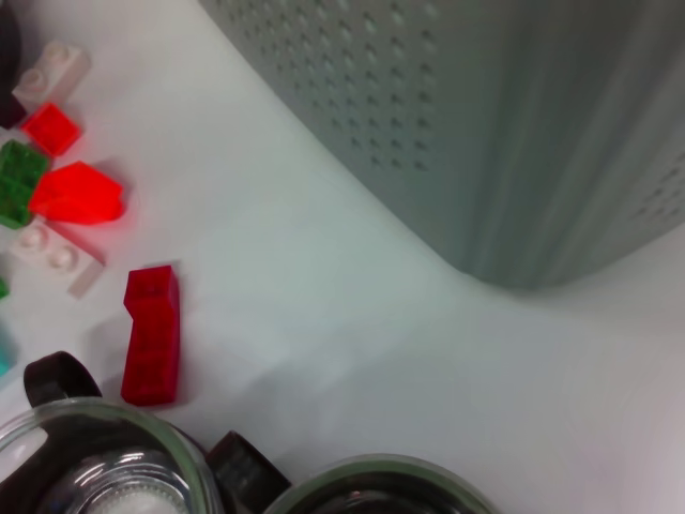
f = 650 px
The spot at pixel (209, 354) — depth, in meters? Leave out the unit.
0.234
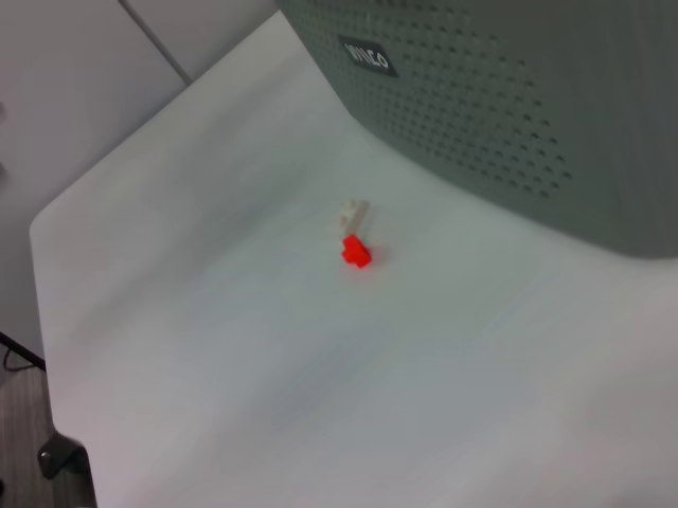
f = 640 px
The spot at pixel (590, 284) — depth, in meters? Leave out the unit.
0.315
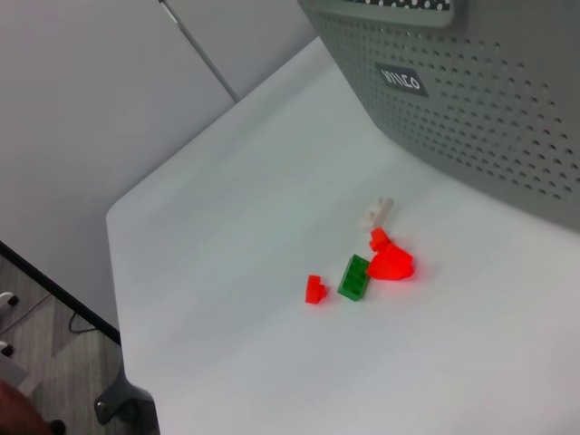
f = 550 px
The spot at pixel (72, 76) — depth, in meters? Leave out the unit.
0.715
